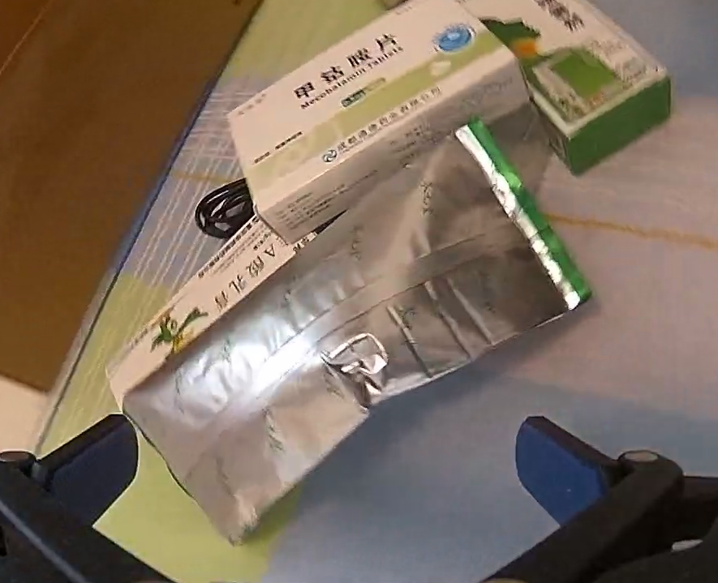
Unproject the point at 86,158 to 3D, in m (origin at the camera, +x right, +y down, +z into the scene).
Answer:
(-0.151, -0.074, 0.307)

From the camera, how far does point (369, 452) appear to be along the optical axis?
9.30 inches

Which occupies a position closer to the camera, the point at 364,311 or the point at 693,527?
the point at 693,527

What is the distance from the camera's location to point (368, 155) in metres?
0.230

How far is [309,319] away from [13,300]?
0.184 meters

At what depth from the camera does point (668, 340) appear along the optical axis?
206 mm

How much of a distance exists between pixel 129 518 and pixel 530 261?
220 millimetres

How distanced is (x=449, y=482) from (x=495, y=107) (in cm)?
14.7

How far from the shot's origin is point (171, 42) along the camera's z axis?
1.109 feet

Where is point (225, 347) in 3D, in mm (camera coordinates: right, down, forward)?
(-51, 21, 225)

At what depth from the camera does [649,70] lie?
218 mm

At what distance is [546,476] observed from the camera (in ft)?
0.392

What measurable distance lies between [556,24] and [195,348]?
0.213 m

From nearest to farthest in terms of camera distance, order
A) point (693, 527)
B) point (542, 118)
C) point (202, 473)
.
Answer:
point (693, 527)
point (202, 473)
point (542, 118)

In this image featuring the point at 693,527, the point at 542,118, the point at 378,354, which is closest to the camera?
the point at 693,527

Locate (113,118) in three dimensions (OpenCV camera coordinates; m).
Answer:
(-0.140, -0.099, 0.316)

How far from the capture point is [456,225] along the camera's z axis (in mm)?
211

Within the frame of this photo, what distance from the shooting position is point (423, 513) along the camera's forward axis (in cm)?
21.8

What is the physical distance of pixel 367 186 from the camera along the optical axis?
0.788ft

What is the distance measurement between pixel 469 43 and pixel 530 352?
0.126m

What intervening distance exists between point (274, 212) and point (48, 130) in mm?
146

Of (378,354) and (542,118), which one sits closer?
(378,354)

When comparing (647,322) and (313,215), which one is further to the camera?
(313,215)
